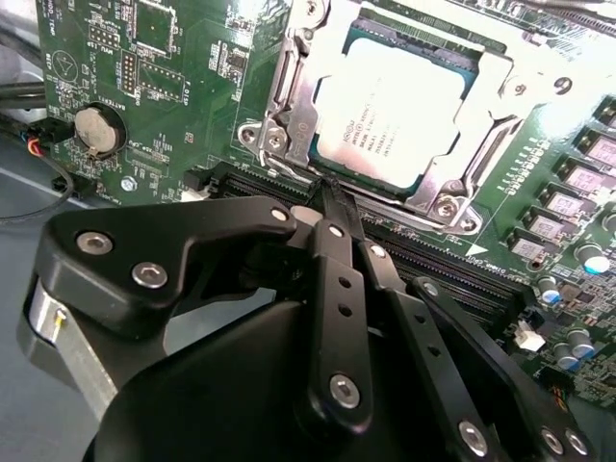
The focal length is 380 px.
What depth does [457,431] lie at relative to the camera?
66 mm

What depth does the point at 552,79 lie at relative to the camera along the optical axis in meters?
0.118

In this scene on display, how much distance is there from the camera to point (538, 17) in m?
0.111

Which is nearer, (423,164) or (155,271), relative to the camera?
(155,271)

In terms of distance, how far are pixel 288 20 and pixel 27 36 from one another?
136 mm

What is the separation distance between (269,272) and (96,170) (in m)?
0.125

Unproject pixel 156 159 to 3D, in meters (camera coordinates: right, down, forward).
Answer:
(-0.069, -0.031, 0.174)

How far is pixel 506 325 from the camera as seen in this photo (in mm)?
157

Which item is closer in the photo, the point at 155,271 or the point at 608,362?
the point at 155,271

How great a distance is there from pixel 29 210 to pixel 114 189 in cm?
3.8

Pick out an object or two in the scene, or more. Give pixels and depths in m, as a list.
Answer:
- motherboard (184, 87): 0.152 m
- cpu (395, 107): 0.128 m

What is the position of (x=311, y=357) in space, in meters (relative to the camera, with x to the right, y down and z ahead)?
(0.001, 0.023, 0.068)

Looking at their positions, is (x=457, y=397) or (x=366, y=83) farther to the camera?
(x=366, y=83)

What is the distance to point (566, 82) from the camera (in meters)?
0.118

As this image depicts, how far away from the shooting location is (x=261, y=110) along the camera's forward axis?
0.489 feet

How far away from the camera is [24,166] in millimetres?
198

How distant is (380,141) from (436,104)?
0.072ft

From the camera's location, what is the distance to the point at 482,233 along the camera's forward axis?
0.152m
